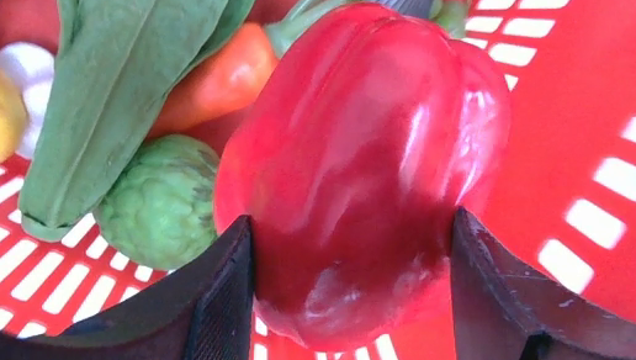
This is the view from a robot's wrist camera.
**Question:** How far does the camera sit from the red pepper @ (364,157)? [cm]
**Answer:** Roughly 12.3 centimetres

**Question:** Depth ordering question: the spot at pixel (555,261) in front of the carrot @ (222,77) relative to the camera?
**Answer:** Yes

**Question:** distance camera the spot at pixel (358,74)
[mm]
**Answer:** Roughly 123 millimetres

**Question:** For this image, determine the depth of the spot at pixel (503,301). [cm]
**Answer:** Roughly 8.5 centimetres

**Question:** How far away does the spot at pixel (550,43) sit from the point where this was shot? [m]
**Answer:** Roughly 0.219 metres

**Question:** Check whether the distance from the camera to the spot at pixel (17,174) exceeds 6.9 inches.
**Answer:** Yes

